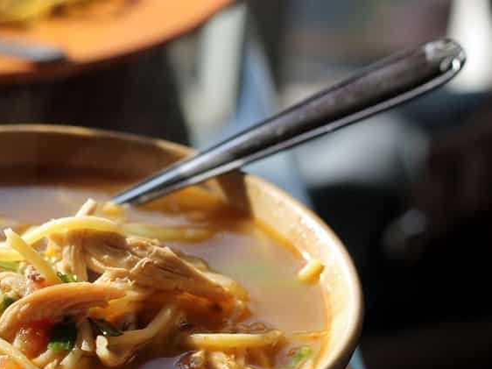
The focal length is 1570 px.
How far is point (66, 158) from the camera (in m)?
0.494
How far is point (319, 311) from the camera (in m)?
0.437
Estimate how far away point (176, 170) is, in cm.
47.6
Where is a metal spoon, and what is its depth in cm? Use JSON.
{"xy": [314, 117], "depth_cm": 45.9}
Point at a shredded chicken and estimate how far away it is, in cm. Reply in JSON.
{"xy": [147, 265], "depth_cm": 42.4}
